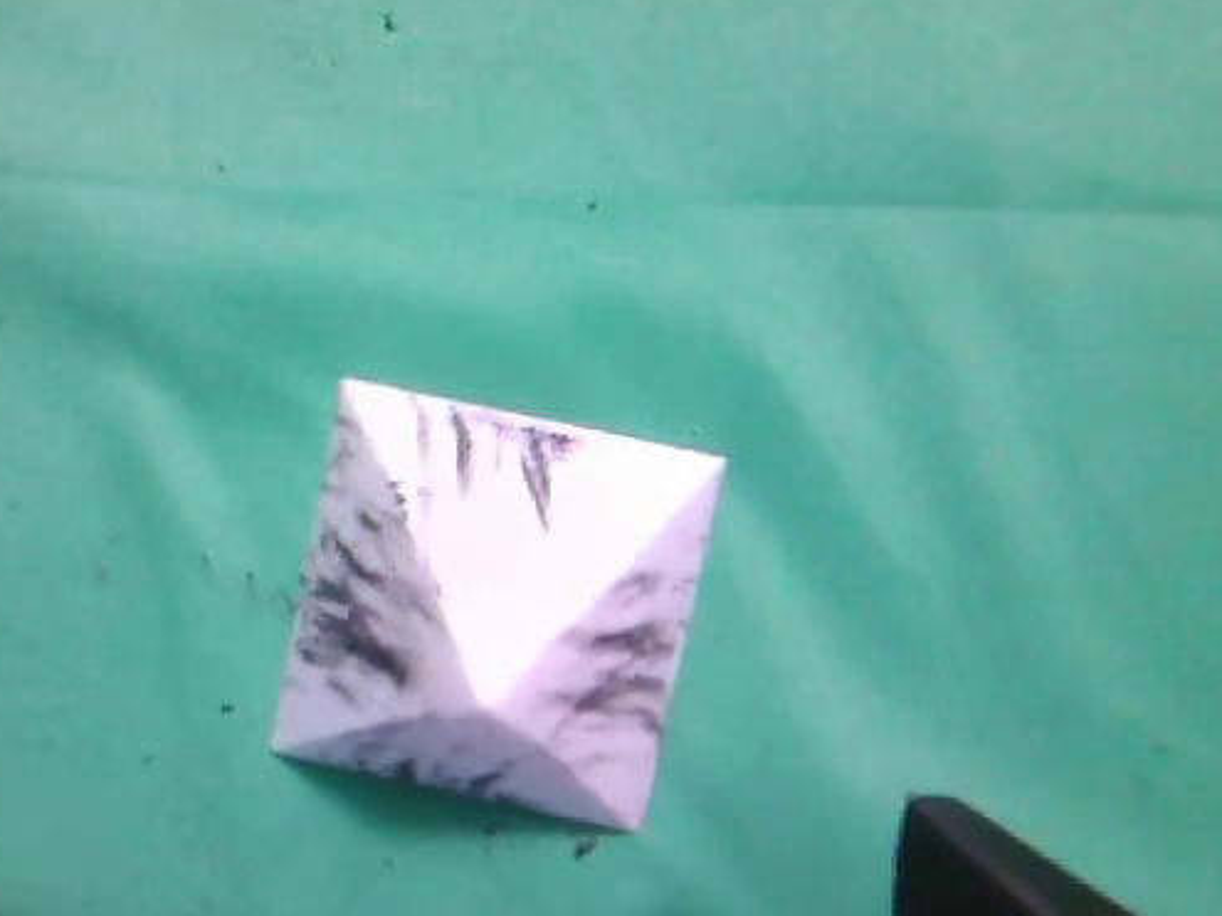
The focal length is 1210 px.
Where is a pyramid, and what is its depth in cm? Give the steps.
Pixel: (499, 616)
Edges: (454, 796), (535, 417)
Size in pixels = sqrt((535 - 454)**2 + (796 - 417)**2) = 388 px
True size ~ 6.1 cm
Depth = focal length * true size / size in pixels = 1210 * 6.1 / 388 = 19.0 cm
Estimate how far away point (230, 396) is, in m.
0.189
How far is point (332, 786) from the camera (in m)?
0.195
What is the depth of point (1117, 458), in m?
0.182
